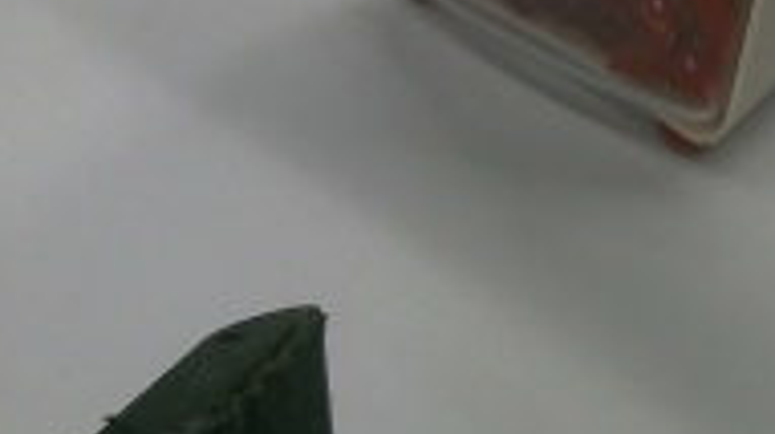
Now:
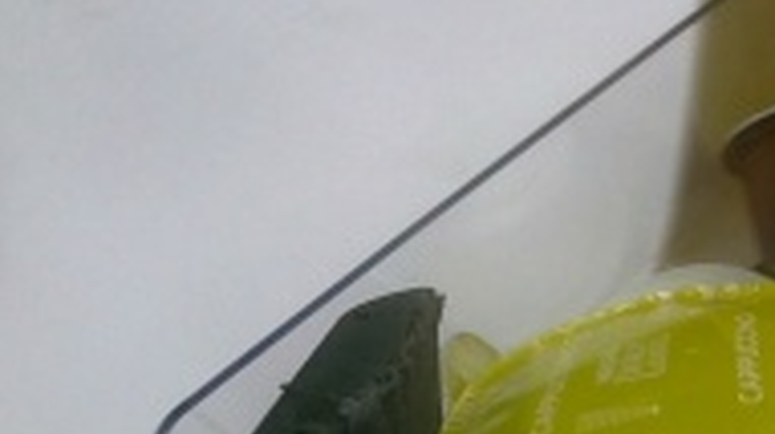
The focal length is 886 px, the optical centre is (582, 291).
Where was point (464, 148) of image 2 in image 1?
out of view
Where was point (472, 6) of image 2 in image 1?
out of view
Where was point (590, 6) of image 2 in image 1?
out of view
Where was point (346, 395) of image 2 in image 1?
on the gripper
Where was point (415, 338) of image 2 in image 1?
on the gripper
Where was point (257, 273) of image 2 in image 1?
out of view
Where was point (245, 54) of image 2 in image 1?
out of view
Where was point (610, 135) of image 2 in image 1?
out of view
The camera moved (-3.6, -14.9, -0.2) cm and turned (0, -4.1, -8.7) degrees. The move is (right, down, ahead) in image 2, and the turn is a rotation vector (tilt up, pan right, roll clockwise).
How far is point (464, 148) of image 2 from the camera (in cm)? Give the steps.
Same point in image 1: out of view, so can't triangulate
Depth ≈ 33.1 cm
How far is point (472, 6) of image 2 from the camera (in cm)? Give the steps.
Same point in image 1: out of view, so can't triangulate
Depth ≈ 38.2 cm
